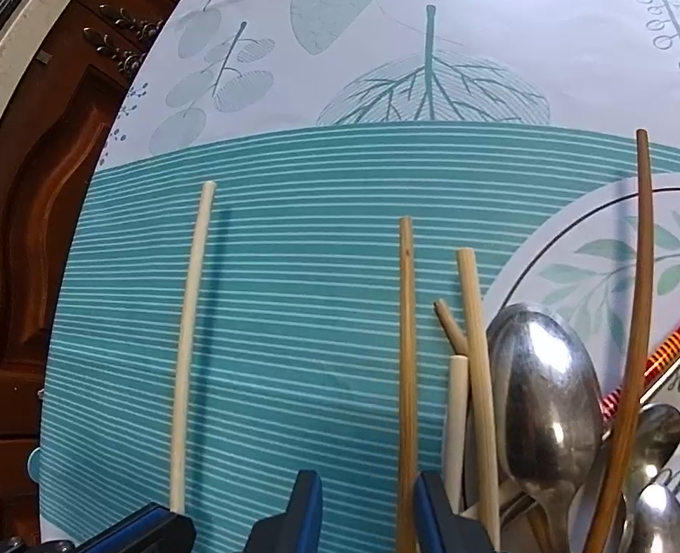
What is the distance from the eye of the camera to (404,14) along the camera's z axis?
19.7 centimetres

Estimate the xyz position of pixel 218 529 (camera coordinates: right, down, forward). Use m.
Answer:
(-0.054, 0.104, 0.154)

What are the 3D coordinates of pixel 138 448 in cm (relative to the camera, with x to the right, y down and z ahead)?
(-10.0, 7.8, 18.1)

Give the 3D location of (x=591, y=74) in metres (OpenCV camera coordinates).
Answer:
(0.106, -0.097, 0.153)

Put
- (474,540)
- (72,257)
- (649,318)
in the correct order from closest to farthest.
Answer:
(474,540) < (649,318) < (72,257)

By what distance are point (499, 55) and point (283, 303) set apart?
0.484 ft

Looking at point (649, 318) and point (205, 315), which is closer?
point (649, 318)

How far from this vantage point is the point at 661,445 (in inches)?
3.86

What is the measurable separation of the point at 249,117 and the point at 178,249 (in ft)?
0.248

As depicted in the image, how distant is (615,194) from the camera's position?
136mm

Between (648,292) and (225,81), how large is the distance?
0.231 meters

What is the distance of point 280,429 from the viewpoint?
0.513 ft

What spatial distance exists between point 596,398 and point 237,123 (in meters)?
0.203

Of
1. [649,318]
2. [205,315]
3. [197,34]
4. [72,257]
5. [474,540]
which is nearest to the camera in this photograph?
[474,540]

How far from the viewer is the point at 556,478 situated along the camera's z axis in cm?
10.5

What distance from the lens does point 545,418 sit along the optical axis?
11.3 centimetres

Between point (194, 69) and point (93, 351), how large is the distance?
0.600ft

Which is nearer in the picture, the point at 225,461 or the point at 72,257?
the point at 225,461

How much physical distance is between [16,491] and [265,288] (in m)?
0.335

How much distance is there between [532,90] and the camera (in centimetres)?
15.9

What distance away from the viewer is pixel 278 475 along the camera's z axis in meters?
0.151

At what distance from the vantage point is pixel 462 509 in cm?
11.9

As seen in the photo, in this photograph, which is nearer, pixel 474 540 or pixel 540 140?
pixel 474 540
